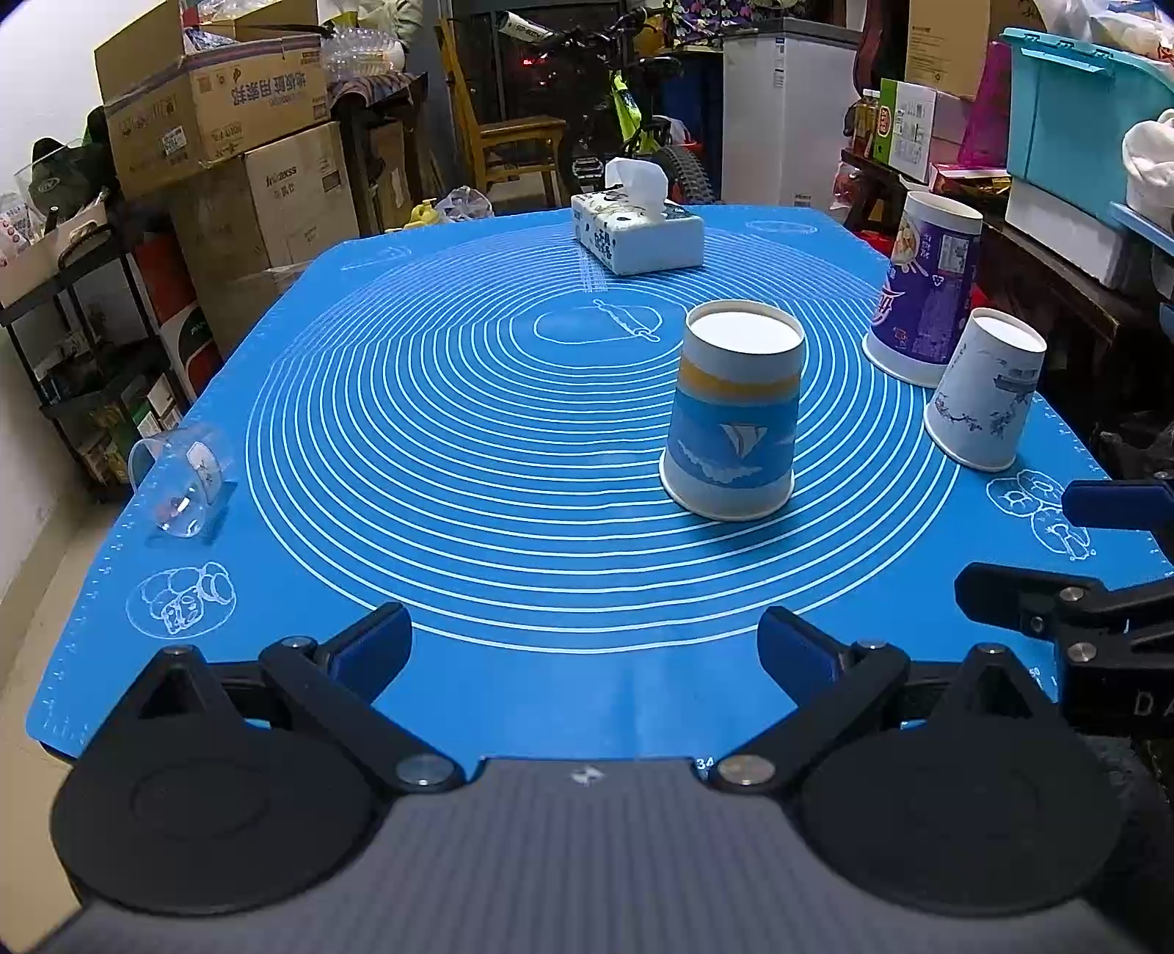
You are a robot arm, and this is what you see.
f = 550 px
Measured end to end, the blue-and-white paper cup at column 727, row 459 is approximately 10.2 cm.
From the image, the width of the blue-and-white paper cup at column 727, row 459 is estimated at 5.5 cm.
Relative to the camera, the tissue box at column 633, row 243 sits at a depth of 45.3 cm.
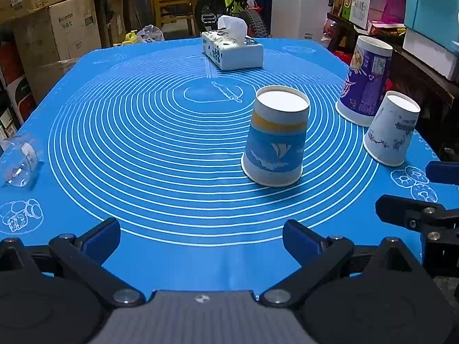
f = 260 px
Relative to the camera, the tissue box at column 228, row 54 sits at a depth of 45.8 cm.
